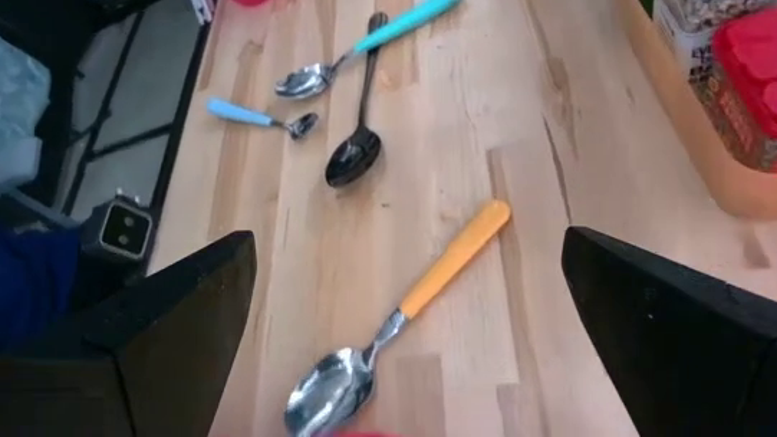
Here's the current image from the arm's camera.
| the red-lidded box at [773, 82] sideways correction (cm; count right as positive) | +15 |
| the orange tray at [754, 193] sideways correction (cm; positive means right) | +17 |
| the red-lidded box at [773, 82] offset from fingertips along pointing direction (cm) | 10 |
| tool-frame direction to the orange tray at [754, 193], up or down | down |
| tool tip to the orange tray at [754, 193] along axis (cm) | 11 |
